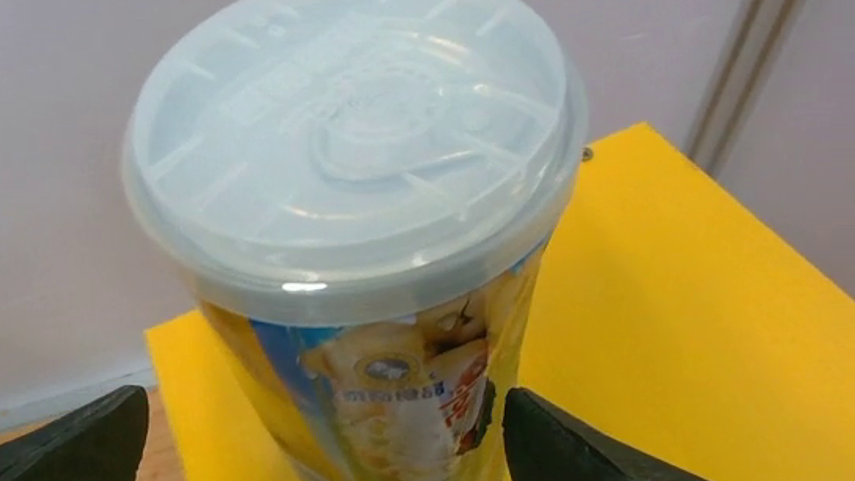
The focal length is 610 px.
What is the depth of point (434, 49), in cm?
8.7
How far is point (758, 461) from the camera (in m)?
0.19
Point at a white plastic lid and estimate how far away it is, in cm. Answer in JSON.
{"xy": [351, 148], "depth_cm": 7.8}
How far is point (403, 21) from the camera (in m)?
0.09
